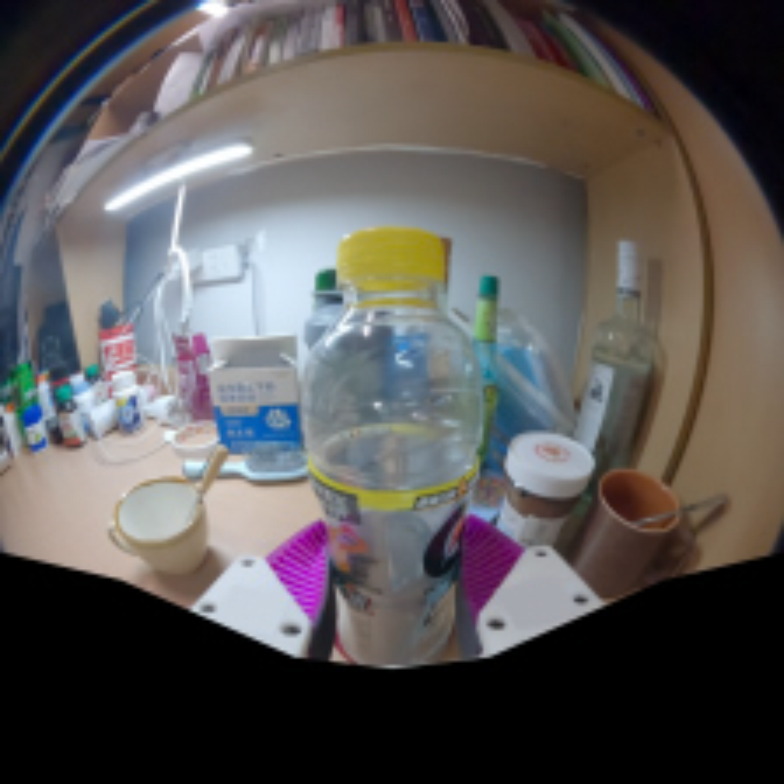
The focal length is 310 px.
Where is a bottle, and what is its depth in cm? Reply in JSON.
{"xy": [390, 439], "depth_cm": 7.8}
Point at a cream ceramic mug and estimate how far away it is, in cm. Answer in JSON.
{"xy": [159, 526], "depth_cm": 20.4}
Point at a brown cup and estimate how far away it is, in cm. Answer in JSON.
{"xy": [631, 533], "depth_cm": 16.3}
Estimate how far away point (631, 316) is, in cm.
24.7
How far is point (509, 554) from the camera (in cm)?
9.4
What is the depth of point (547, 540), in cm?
22.4
